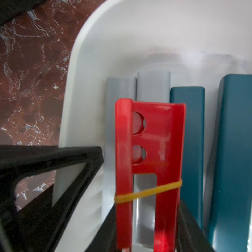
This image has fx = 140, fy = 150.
Checking: how far is pixel [30, 83] from my camera right now?
193 millimetres
Between pixel [108, 164] and pixel [42, 55], how far is it?
153 millimetres
What's the distance from my viewpoint to pixel [16, 55]?
200 millimetres
Is pixel [108, 164] in front of pixel [63, 36], as seen from the camera? (yes/no)
yes
If I'm looking through this camera, how far away is pixel [230, 131]?
98 millimetres
Tell me the distance from the viewpoint to pixel [68, 219].
95 millimetres
Depth to pixel [42, 55], please.
189 millimetres
